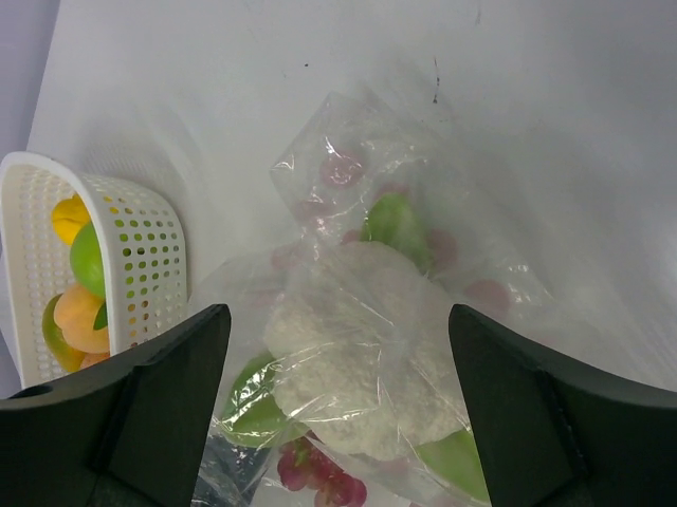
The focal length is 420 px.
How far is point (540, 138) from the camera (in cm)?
19.8
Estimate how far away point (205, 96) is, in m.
0.336
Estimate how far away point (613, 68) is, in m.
0.177
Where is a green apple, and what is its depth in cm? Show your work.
Pixel: (86, 250)
Opposite edges: (80, 229), (91, 291)
Size in pixels = sqrt((91 - 80)^2 + (291 - 229)^2) = 63 px
True size ≈ 5.3 cm
Depth = focal length * true size / size in pixels = 420 * 5.3 / 63 = 35.3 cm
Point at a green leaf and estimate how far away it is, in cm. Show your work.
Pixel: (394, 224)
Opposite edges: (369, 211), (427, 240)
Size in pixels = sqrt((427 - 369)^2 + (240 - 211)^2) = 65 px
True size ≈ 3.9 cm
Depth = focal length * true size / size in pixels = 420 * 3.9 / 65 = 25.2 cm
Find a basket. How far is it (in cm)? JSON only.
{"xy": [138, 226], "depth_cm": 33.4}
